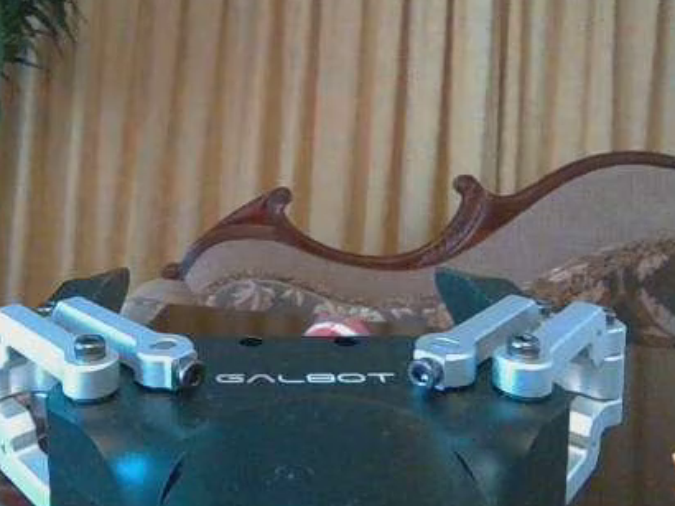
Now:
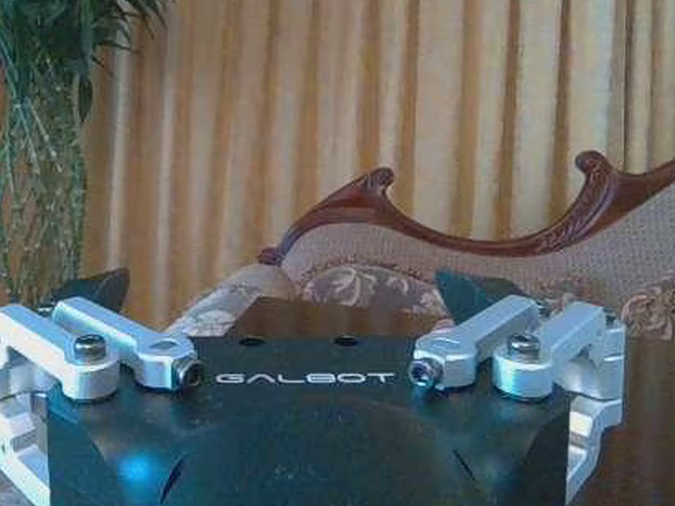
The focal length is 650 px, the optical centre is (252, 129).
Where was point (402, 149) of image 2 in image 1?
[300, 169]
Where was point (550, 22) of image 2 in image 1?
[435, 56]
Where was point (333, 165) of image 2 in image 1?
[235, 184]
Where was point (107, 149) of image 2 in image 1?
[11, 164]
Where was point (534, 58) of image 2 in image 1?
[420, 89]
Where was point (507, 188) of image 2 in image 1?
[395, 208]
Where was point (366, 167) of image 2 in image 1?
[266, 186]
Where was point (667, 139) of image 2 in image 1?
[532, 164]
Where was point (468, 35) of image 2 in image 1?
[363, 65]
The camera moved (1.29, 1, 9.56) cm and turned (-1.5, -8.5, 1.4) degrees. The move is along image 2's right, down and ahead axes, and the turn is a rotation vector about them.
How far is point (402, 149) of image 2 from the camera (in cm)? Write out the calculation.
In image 1: (300, 169)
Lens distortion: small
With the camera's turn undone = (300, 169) rotated by (1.5, 8.5, -1.4) degrees = (399, 150)
Parallax in x = 399 - 402 = -3 px, too small to triangulate
Depth ~ 237.0 cm
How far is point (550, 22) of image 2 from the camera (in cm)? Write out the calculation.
In image 1: (435, 56)
Lens distortion: small
With the camera's turn undone = (435, 56) rotated by (1.5, 8.5, -1.4) degrees = (543, 28)
Parallax in x = 543 - 550 = -7 px, too small to triangulate
Depth ~ 222.3 cm
